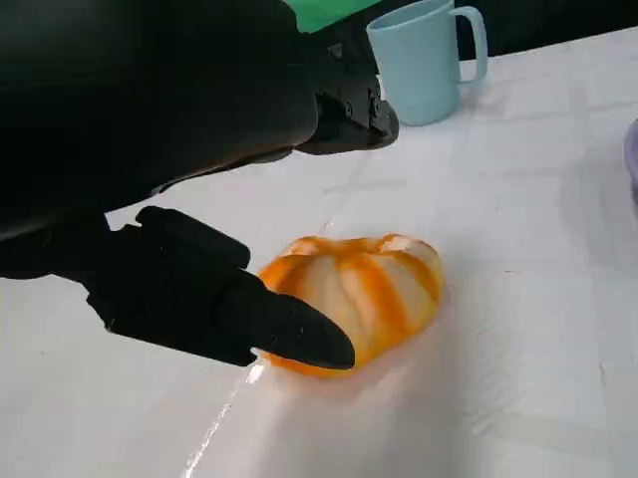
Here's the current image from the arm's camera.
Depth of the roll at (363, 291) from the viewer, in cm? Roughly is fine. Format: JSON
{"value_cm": 18}
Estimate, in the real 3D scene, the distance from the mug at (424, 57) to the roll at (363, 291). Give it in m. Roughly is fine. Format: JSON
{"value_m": 0.26}
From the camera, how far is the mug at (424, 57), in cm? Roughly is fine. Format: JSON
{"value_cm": 35}
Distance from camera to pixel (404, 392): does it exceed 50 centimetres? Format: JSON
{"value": false}
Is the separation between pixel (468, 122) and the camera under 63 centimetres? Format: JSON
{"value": true}
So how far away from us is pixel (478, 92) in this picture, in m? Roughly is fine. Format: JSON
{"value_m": 0.43}
